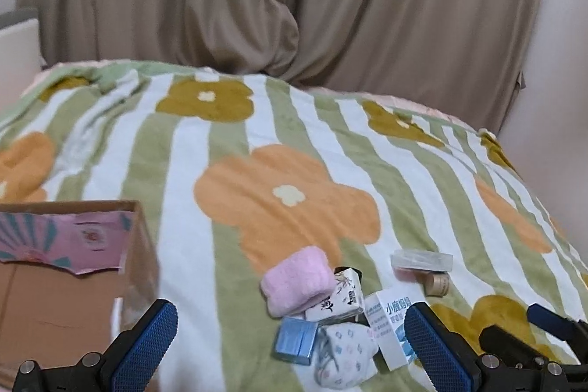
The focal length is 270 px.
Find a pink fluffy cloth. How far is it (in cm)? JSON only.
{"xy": [295, 285], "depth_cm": 25.8}
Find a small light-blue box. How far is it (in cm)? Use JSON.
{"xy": [295, 342], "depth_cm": 23.4}
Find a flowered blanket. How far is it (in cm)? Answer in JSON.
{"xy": [244, 172], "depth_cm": 41.6}
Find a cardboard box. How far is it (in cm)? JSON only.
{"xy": [95, 303], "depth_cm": 22.0}
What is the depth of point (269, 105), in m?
0.632
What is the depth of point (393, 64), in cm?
90.1
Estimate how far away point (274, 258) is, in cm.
32.0
